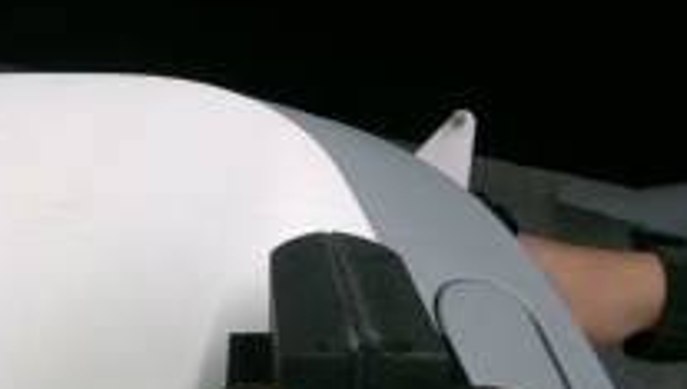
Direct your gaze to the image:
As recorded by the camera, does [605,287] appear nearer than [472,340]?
No

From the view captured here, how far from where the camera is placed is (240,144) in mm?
166

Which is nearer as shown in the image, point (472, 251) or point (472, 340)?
point (472, 340)

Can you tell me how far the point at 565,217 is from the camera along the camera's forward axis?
1.510 m

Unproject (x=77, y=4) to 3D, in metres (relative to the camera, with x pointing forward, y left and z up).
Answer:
(1.319, 0.495, 0.352)

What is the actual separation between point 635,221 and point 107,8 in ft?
3.664

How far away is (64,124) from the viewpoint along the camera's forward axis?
0.159 m

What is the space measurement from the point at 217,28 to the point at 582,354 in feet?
4.127

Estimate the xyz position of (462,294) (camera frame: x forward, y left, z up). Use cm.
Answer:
(13.9, -2.2, -1.9)

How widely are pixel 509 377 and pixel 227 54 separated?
1295 millimetres

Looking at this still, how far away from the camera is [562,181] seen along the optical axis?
1.566m

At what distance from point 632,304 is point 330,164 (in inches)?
11.46

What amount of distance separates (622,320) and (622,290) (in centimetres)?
1.6

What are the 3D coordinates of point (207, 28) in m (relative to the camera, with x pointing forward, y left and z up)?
(1.324, 0.252, 0.303)

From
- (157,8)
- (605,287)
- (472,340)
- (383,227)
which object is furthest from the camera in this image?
(157,8)

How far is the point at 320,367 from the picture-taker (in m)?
0.079

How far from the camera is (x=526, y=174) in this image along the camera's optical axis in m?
1.581

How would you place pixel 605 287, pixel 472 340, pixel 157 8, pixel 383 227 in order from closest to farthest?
pixel 472 340
pixel 383 227
pixel 605 287
pixel 157 8

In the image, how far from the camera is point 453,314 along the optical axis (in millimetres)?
133

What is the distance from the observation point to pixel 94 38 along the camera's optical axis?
1366 millimetres

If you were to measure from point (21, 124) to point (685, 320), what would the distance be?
36.8cm

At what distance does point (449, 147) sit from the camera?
0.335 metres
